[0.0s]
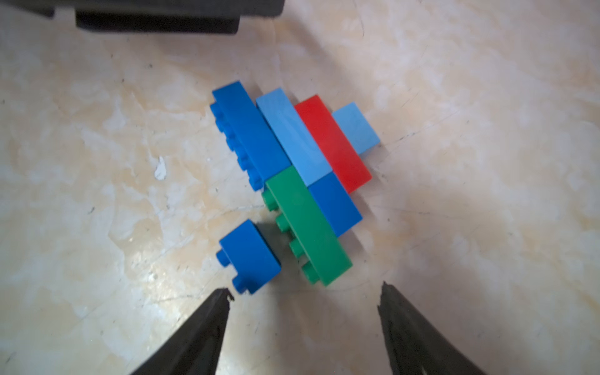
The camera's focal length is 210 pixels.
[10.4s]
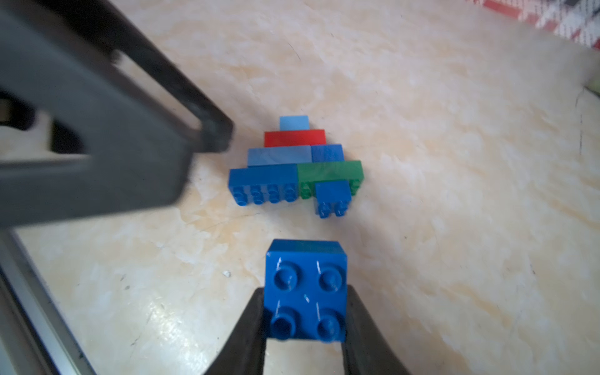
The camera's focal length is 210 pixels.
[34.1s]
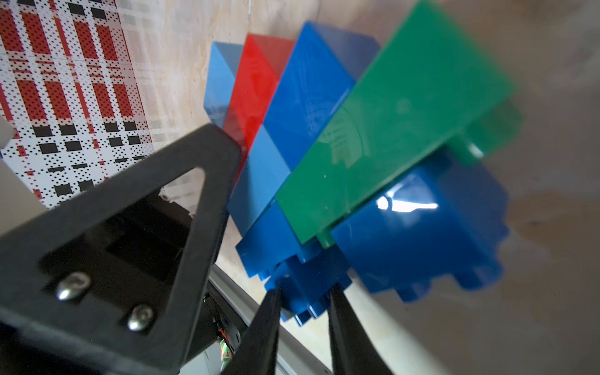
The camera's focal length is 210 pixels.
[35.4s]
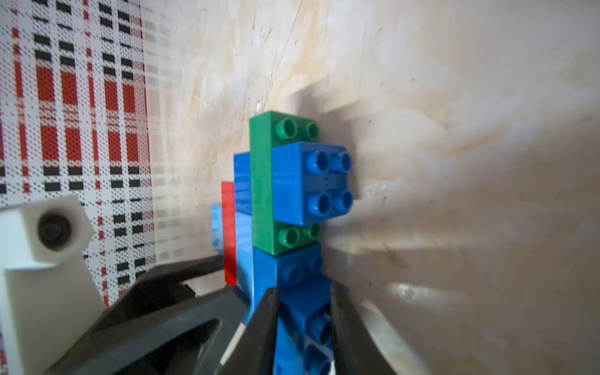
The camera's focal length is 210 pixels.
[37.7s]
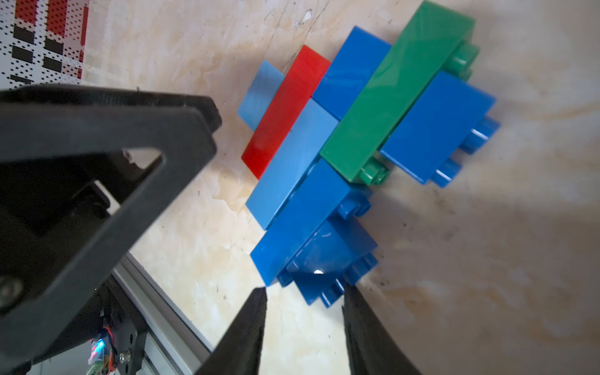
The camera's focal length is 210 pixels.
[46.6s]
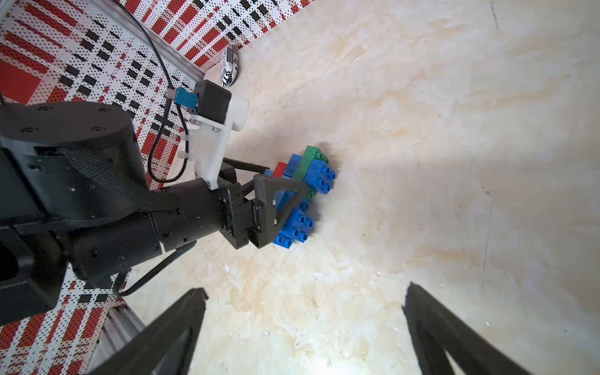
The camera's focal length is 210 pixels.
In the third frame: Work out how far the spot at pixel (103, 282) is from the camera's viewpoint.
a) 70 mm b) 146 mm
a)

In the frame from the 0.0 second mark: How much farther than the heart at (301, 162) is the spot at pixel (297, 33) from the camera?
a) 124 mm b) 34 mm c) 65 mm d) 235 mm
c)

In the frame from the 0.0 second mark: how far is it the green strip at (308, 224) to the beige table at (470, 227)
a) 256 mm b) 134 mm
b)

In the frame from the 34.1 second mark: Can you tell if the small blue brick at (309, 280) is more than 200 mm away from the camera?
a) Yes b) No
b)

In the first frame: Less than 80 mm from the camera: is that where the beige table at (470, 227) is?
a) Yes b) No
b)

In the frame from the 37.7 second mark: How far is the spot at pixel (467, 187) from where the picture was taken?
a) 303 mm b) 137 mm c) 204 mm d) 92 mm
d)

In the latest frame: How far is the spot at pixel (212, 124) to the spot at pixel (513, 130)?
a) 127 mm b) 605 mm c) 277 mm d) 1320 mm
c)

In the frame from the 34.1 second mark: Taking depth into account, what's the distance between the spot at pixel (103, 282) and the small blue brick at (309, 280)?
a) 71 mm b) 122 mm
a)

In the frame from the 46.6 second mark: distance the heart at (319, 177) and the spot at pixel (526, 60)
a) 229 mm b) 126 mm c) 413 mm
a)

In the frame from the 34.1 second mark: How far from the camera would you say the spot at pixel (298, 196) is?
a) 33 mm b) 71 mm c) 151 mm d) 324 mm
b)

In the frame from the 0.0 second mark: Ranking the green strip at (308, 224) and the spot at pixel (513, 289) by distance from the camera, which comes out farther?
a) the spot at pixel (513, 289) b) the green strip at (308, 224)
a)

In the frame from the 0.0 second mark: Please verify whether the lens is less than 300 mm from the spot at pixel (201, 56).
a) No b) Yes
b)

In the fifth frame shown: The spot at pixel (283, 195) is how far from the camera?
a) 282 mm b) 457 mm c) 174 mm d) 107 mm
d)

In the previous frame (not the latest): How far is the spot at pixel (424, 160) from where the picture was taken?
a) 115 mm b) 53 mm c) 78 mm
c)

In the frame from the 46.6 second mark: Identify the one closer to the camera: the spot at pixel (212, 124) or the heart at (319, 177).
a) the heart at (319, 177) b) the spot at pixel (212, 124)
b)

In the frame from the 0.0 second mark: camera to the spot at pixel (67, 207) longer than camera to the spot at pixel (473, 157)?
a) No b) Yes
a)

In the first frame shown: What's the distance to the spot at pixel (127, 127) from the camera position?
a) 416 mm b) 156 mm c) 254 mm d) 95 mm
b)

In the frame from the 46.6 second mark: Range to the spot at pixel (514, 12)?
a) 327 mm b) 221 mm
b)

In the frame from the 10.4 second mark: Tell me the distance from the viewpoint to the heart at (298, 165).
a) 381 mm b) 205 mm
b)

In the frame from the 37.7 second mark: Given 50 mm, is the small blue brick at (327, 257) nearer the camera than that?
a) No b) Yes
a)

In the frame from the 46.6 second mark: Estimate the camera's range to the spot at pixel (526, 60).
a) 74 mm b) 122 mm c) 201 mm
c)

